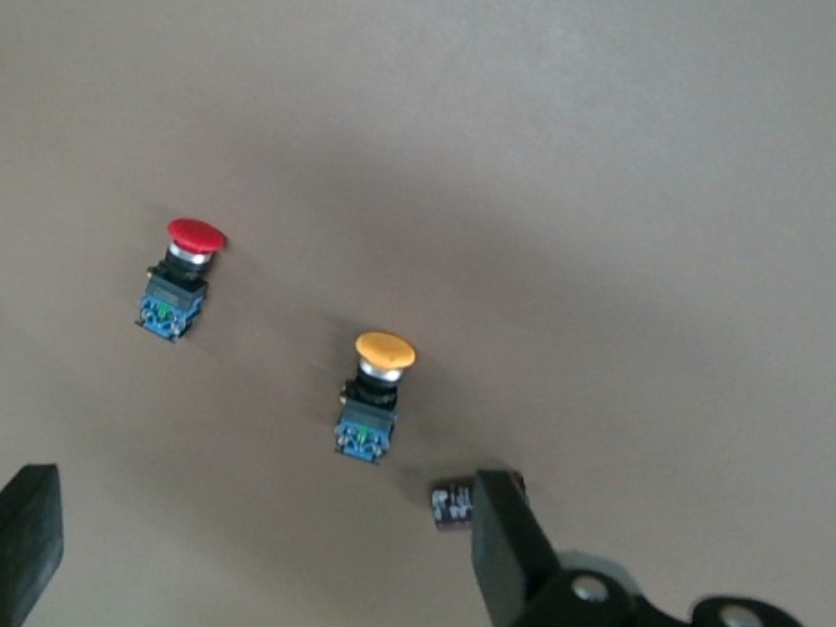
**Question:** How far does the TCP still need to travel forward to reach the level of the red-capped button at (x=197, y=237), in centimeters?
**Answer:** 30.5 centimeters.

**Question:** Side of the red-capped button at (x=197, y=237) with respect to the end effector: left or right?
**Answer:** For the red-capped button at (x=197, y=237), it's left.

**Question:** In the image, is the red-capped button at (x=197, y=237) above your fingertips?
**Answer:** Yes.

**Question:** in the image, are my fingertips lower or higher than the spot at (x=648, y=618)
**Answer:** In the image, the fingertips appear higher than the spot at (x=648, y=618).

